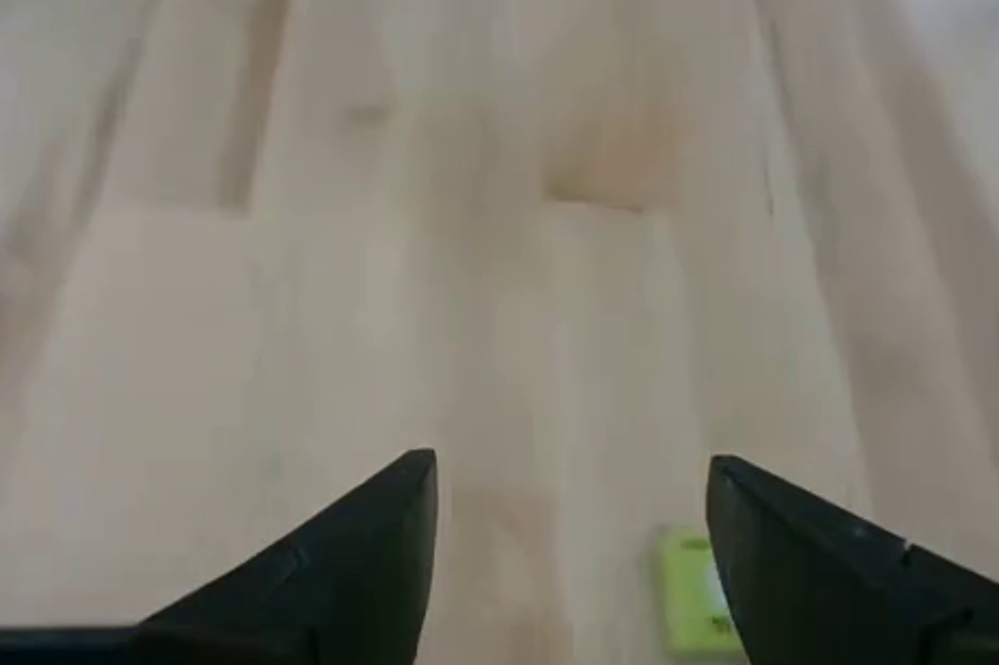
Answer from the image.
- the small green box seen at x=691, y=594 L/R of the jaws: right
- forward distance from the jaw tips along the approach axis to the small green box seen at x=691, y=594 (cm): 3.8
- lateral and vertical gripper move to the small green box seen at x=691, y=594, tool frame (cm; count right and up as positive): [3.2, -5.1]
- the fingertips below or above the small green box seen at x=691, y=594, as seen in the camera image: above
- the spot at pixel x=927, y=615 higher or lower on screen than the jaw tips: lower
